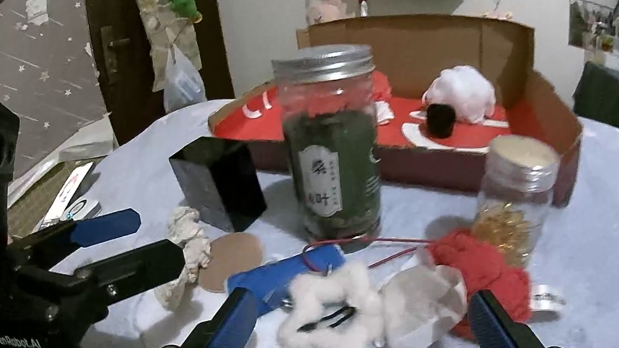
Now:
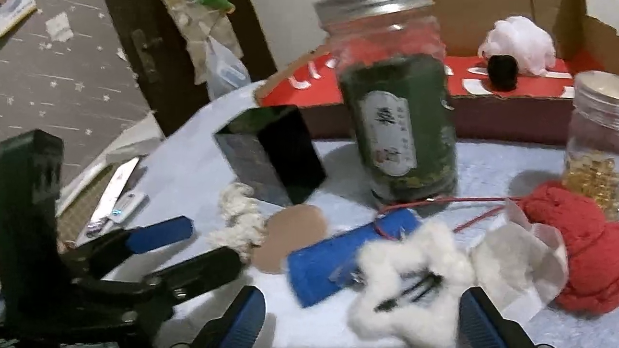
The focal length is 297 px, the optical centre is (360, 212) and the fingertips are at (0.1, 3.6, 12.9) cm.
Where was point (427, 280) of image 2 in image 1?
[345, 310]
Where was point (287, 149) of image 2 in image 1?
[234, 180]
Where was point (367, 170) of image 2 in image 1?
[302, 208]
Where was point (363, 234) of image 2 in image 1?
[293, 264]
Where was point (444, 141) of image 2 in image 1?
[368, 189]
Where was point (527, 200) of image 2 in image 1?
[437, 244]
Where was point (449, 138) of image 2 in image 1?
[374, 186]
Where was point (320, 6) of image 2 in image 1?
[276, 64]
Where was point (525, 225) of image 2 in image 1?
[431, 266]
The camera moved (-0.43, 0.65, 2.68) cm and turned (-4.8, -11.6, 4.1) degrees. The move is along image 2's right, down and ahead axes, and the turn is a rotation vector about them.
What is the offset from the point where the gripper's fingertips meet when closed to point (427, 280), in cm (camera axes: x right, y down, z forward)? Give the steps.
Match in image 1: (345, 310)
Lens distortion: too large to triangulate
Depth by eye ≈ 13.1 cm
Right of the camera = (x - centre x) · depth / focal length = (427 - 360) · 13.1 / 297 = 3.0 cm
Down from the camera = (y - centre y) · depth / focal length = (280 - 212) · 13.1 / 297 = 3.0 cm
From the fingertips = (right, down, depth) - fingertips = (3.0, 3.0, 13.1) - (0.1, 3.6, 12.9) = (2.9, -0.6, 0.2) cm
Would the fingertips close on that exact spot? maybe
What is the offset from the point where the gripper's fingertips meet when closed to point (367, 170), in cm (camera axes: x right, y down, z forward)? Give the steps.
Match in image 1: (302, 208)
Lens distortion: small
Corrected for the turn = (302, 208) rotated by (4.8, 11.6, -4.1) degrees = (362, 185)
Parallax in y = 185 - 170 = 15 px
Pixels from centre = 185 - 212 = -27 px
Depth = (focal length · move down - pixels from centre · move ahead) / parallax = (297 · 0.65 - (-27) · 2.68) / 15 = (193.05 - (-72.36)) / 15 = 265.41 / 15 = 17.7 cm
Right of the camera = (x - centre x) · depth / focal length = (367 - 360) · 17.7 / 297 = 0.4 cm
Down from the camera = (y - centre y) · depth / focal length = (170 - 212) · 17.7 / 297 = -2.5 cm
From the fingertips = (right, down, depth) - fingertips = (0.4, -2.5, 17.7) - (0.1, 3.6, 12.9) = (0.3, -6.1, 4.8) cm
Would the fingertips close on that exact spot? no
